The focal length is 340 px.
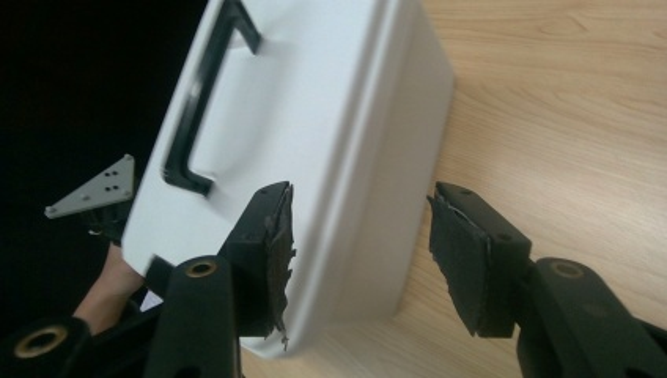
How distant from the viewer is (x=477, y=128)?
0.269 meters

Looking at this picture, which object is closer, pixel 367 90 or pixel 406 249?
pixel 367 90

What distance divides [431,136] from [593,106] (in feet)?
0.349

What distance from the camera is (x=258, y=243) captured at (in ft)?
0.233

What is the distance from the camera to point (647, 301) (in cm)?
18.9

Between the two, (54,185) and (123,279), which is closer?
(123,279)

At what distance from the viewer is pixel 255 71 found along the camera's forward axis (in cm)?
21.4

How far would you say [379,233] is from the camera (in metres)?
0.212

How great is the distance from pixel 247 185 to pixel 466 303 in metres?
0.141

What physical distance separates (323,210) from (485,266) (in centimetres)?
10.1

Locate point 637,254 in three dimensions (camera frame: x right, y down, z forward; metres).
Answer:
(0.177, 0.038, 0.197)

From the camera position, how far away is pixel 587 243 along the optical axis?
0.692 feet

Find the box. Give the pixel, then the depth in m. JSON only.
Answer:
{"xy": [331, 142], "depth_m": 0.169}

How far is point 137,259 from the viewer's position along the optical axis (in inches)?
9.57

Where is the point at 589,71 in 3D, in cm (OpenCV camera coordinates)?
(17.7, -8.1, 23.5)

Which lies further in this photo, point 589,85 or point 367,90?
point 589,85

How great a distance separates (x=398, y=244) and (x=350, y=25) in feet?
0.472

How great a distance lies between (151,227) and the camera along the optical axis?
0.793ft
